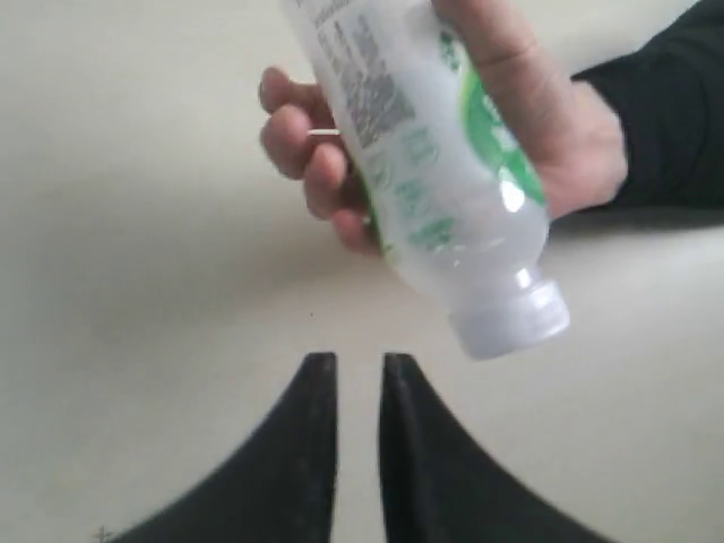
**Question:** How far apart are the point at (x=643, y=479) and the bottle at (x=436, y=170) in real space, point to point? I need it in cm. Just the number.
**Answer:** 26.4

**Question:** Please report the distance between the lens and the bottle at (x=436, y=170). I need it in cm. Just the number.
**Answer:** 15.8

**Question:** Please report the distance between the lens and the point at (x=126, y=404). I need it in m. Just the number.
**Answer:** 0.298

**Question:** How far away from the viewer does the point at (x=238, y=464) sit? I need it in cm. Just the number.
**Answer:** 7.5

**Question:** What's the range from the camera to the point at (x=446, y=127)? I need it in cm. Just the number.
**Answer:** 15.8

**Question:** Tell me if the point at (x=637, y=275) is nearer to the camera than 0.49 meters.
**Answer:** yes

